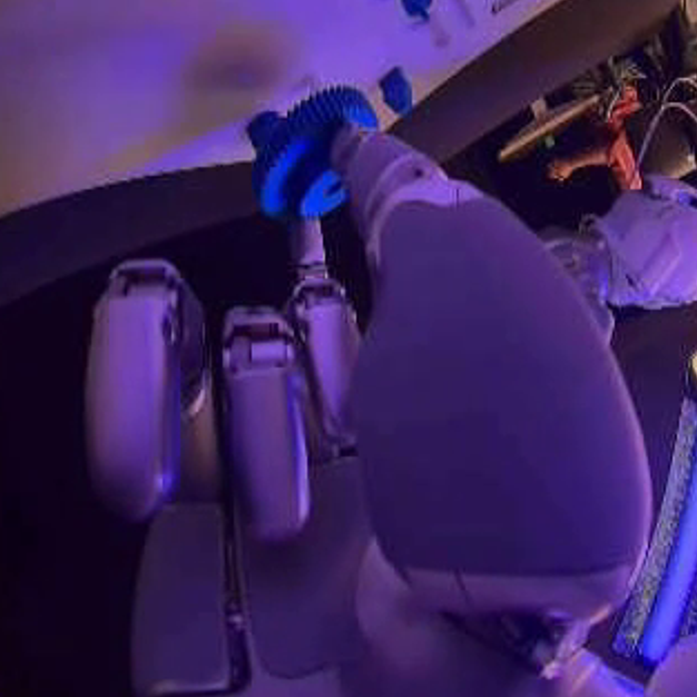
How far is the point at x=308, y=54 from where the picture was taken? 12.1 centimetres
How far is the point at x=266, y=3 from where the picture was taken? 8.1 centimetres
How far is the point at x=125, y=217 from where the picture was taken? 17.9 centimetres
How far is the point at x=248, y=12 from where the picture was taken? 8.1 centimetres
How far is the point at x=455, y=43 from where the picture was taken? 16.0 centimetres
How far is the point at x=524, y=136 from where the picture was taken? 122.1 centimetres
